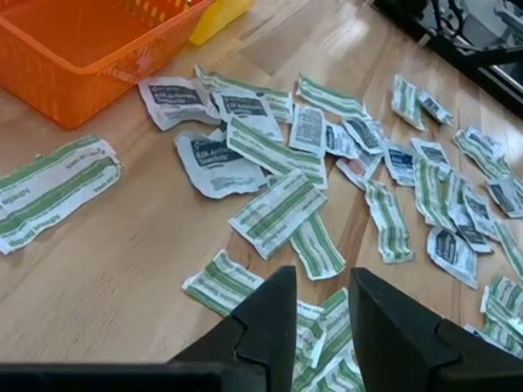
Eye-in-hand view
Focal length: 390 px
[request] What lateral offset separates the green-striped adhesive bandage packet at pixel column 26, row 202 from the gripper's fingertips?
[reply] 14.3 cm left, roughly.
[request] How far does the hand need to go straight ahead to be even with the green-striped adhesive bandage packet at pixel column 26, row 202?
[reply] 9.3 cm in the pointing direction.
